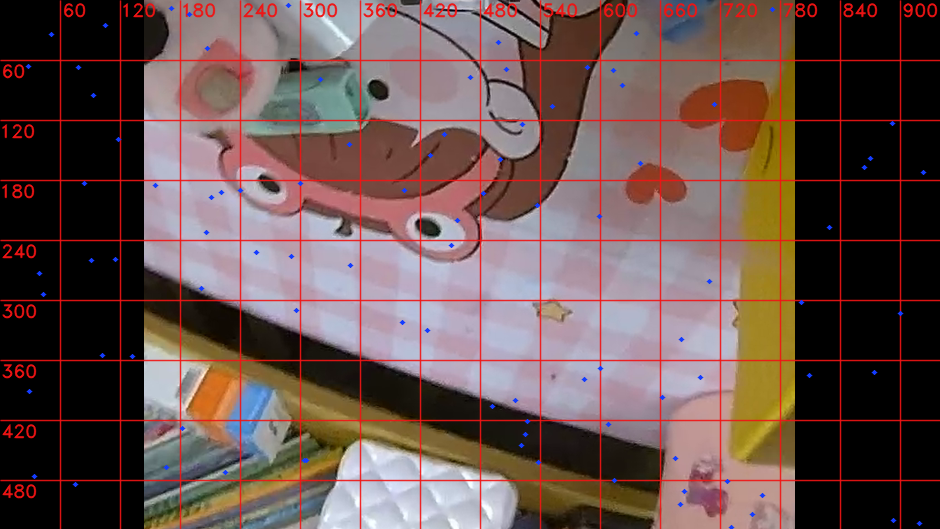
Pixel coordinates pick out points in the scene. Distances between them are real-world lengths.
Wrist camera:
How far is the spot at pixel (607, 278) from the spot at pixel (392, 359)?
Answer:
19.2 cm or so.
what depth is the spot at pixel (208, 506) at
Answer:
Its depth is about 48.0 cm.
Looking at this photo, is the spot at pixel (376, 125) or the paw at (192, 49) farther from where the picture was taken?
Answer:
Looks like the spot at pixel (376, 125).
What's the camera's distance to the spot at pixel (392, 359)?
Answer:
I'd estimate 46.6 cm.
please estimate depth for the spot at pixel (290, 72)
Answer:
Around 26.8 cm.
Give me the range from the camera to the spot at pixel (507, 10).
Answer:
22.6 cm, roughly.
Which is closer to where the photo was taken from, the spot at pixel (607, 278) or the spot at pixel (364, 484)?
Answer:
The closer one is the spot at pixel (607, 278).
